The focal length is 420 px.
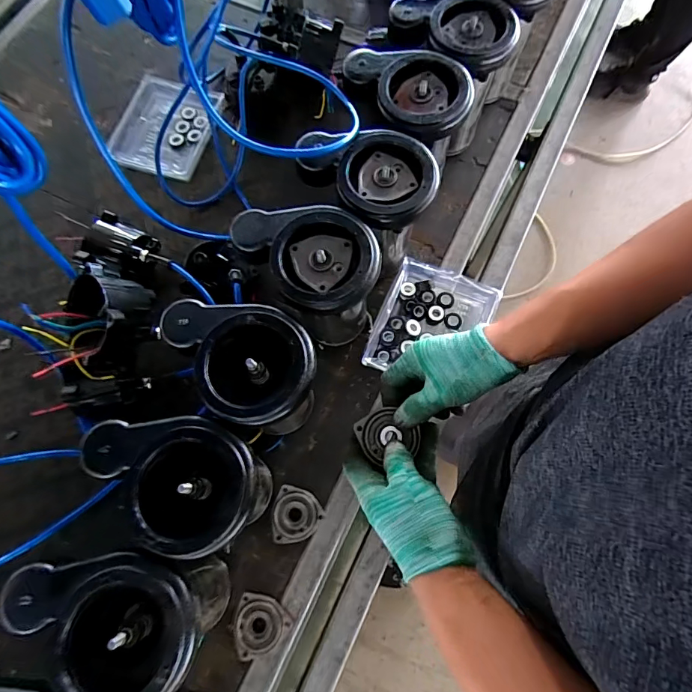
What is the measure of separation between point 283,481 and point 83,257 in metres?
0.40

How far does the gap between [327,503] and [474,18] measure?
0.65 metres

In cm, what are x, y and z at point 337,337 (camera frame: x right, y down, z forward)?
(-1.2, -1.2, 57.3)

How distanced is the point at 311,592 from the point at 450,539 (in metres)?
0.26

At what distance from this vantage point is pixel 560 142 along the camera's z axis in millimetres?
701

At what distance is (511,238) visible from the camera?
0.65 m

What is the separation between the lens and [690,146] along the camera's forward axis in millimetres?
1603

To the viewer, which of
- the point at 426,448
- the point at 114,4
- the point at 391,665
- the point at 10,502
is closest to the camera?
the point at 114,4

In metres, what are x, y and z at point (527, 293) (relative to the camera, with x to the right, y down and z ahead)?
(0.629, -0.180, 1.452)

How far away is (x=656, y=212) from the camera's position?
5.025ft

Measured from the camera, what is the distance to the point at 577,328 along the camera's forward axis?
0.38 m

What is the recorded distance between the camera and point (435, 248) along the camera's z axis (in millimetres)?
646

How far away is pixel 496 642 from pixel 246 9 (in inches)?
40.30

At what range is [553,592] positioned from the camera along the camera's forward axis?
0.27m

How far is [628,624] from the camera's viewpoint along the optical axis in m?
0.22

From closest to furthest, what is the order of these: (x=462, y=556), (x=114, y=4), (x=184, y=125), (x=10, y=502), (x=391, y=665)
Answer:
(x=114, y=4) < (x=462, y=556) < (x=10, y=502) < (x=184, y=125) < (x=391, y=665)

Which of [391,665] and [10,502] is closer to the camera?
[10,502]

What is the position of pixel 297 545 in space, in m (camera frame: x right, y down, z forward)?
(-0.061, 0.254, 0.533)

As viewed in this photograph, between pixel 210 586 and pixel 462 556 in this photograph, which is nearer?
pixel 462 556

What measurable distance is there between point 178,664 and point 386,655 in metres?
1.05

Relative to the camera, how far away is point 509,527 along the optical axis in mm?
336

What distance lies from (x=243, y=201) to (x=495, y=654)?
2.160 feet

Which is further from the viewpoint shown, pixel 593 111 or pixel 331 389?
pixel 593 111
